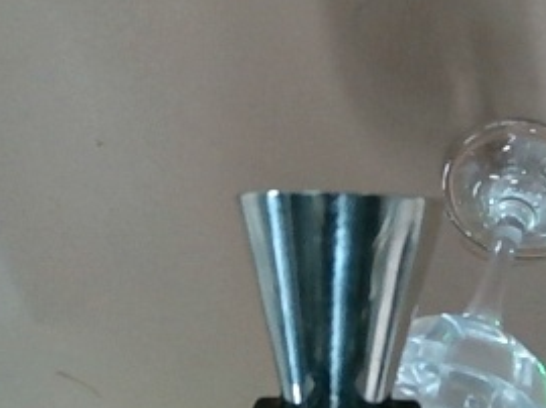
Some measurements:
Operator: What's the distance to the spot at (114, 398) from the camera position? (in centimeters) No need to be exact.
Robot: I'd say 54 cm.
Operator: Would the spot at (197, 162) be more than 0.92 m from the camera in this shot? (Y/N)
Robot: N.
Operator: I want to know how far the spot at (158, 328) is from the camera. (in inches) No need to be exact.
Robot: Roughly 19 in.
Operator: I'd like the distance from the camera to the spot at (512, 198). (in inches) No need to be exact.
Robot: Maybe 13 in.
